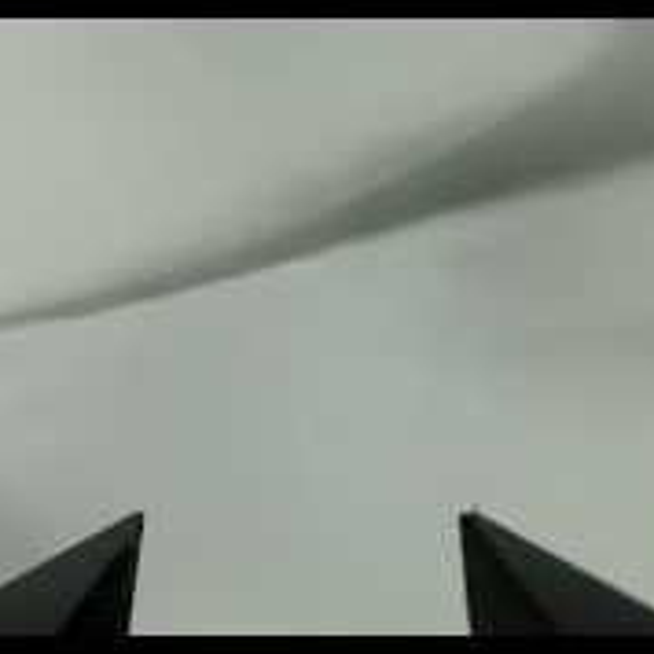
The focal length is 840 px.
> Give the 3D distance separating point x=486, y=156 and point x=549, y=589. Give it in inches.
about 4.2 in
> Give me the direct distance from point x=372, y=196 to point x=552, y=343. Give it in inches.
about 2.5 in
> Check whether point x=233, y=483 lies at a greater depth than point x=486, y=156. Write 1 for yes and 0 for no.
1
